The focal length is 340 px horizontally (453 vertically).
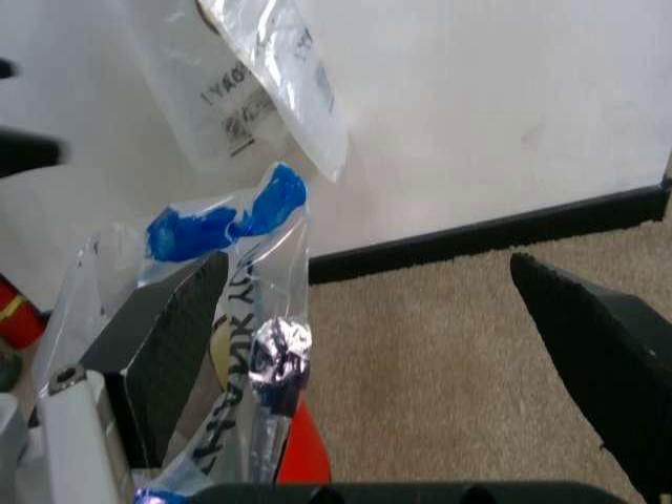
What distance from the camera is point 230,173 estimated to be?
1.564ft

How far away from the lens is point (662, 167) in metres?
0.468

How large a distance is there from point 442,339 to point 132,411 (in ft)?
1.732

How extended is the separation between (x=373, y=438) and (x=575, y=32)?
46.5cm

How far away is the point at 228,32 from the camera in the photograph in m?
0.315

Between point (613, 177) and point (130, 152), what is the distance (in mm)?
740

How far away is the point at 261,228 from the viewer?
0.974 feet

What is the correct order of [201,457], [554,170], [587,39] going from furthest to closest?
1. [554,170]
2. [587,39]
3. [201,457]

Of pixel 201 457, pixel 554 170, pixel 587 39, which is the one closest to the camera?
pixel 201 457

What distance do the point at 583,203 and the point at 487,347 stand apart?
8.61 inches

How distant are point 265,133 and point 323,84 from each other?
106 mm

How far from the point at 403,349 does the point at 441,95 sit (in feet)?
0.968

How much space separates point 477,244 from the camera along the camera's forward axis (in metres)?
0.574

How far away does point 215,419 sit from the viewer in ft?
0.738

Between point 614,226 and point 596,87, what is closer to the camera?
point 596,87

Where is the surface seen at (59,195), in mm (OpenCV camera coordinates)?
(-500, -81, 623)

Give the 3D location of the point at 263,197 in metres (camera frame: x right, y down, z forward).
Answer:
(-0.059, -0.037, 0.297)

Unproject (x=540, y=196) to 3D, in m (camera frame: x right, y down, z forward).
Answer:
(0.319, -0.066, 0.514)

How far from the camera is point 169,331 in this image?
0.266ft

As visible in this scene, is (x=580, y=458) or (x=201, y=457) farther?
(x=580, y=458)

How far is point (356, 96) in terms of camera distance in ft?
1.502

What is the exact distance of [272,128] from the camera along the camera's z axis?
1.547ft
